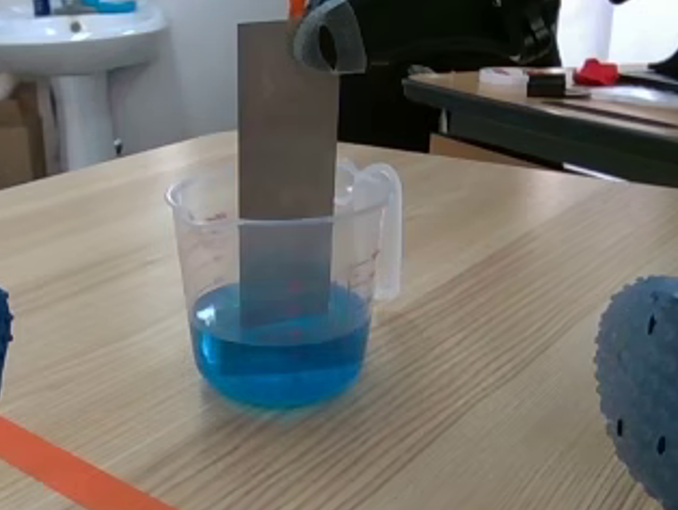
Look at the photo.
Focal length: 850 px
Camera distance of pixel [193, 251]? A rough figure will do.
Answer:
It's roughly 35 cm from the lens.
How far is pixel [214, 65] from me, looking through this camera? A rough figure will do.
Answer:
Pixel [214, 65] sits about 262 cm away.
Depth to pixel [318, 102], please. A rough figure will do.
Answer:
Estimated at 35 cm.
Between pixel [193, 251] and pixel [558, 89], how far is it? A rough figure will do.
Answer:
They're about 78 cm apart.
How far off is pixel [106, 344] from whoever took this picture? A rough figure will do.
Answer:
It's 41 cm away.
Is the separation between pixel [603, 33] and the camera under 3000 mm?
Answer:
Yep.
